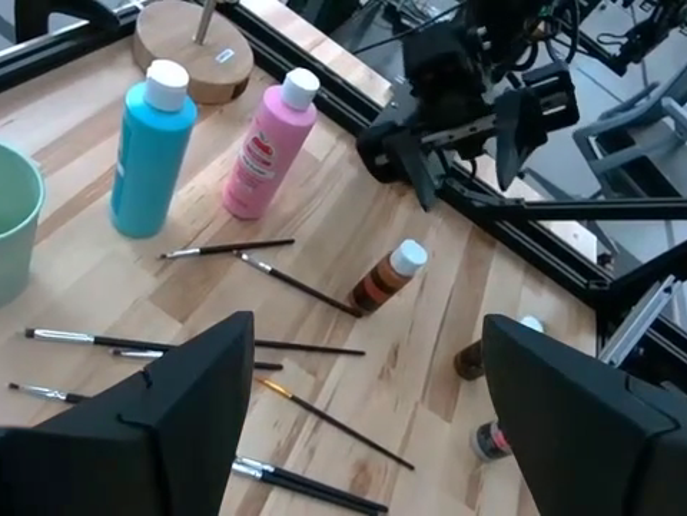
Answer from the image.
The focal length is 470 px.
Lateral offset direction of the pink bottle at (286, 115) relative to the TCP: left or right?
Left.
After going 10 cm forward, am I still short of the white cap at (302, 83)?
Yes.
How far do I shift left or right to line up with the teal bottle at (159, 116)?
12.8 cm left.
if the hand moves 70 cm straight ahead, does it still fall short of the pink bottle at (286, 115)
No.
